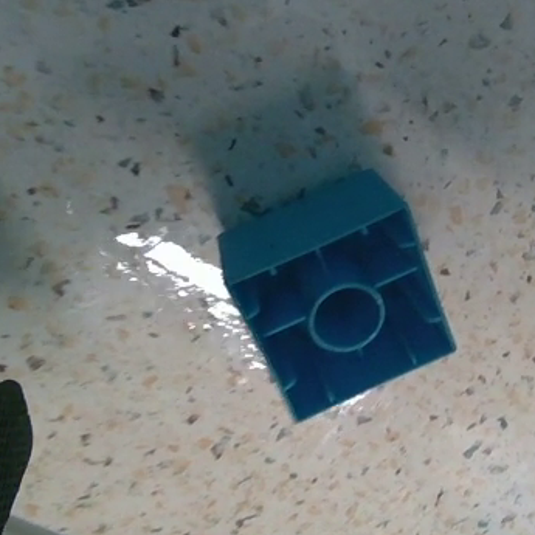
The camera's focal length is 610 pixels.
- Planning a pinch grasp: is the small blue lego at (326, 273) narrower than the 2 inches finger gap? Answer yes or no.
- Yes.
